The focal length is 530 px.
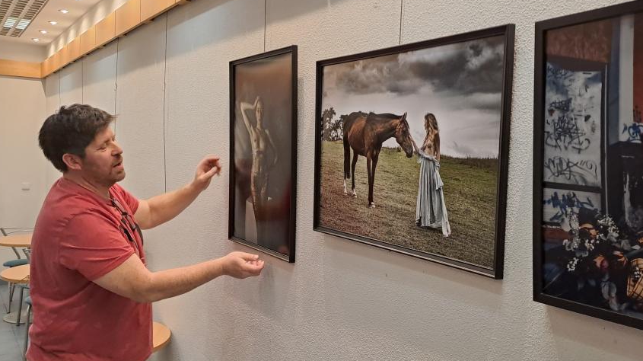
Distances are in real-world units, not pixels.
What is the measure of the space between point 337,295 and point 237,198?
84cm

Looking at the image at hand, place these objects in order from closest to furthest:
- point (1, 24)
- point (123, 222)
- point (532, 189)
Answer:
point (532, 189), point (123, 222), point (1, 24)

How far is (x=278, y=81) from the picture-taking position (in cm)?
213

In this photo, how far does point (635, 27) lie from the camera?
966 mm

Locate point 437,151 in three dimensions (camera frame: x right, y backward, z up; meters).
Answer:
(0.31, -1.42, 0.08)

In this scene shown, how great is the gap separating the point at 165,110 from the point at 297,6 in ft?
4.98

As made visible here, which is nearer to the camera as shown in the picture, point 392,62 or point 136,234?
point 392,62

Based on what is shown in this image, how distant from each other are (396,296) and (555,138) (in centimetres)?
70

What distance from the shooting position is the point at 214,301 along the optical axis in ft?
8.98

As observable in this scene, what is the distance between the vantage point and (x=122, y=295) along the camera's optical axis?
1.77 metres

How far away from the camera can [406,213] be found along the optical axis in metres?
1.53

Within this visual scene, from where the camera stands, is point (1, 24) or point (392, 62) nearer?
point (392, 62)

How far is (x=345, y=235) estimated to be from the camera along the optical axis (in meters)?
1.78

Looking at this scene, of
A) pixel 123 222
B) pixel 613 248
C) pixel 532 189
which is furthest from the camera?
pixel 123 222

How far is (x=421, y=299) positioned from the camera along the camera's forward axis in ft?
4.92

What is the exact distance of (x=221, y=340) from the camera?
2.65 m

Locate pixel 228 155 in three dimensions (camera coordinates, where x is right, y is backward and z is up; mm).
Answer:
(-446, -2545, 119)

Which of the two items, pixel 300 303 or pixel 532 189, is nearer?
pixel 532 189

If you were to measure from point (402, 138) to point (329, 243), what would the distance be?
55 centimetres

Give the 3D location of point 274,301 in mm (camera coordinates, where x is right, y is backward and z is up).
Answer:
(-198, -2230, -511)

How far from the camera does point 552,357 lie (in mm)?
1154

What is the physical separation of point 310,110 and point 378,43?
427mm

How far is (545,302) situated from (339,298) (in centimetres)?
83
